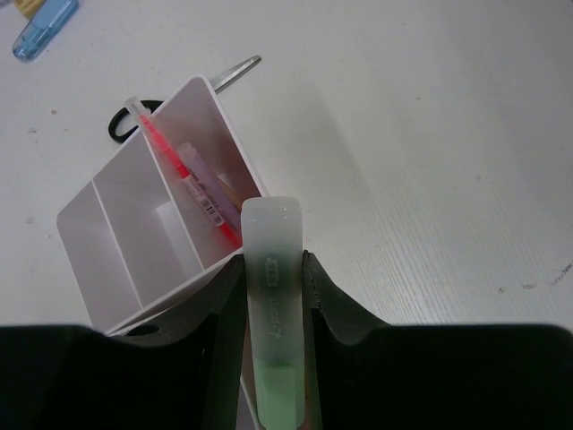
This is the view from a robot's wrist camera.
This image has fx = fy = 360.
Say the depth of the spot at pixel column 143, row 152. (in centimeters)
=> 22.6 cm
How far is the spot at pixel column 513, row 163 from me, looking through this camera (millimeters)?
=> 294 mm
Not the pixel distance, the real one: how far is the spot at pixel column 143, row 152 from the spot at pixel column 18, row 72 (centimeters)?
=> 24.9 cm
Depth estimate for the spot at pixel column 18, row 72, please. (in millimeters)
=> 357 mm
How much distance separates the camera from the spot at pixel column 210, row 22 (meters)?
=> 0.346 m
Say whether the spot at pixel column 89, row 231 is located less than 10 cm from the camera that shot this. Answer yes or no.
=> No
